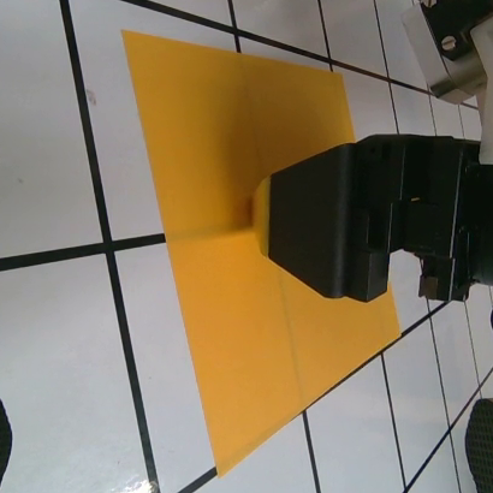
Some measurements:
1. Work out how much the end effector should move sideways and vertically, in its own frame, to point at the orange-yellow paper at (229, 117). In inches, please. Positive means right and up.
(-0.1, 1.0)
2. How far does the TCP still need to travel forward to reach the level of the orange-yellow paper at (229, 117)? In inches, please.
6.6
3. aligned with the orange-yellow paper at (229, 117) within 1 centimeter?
no
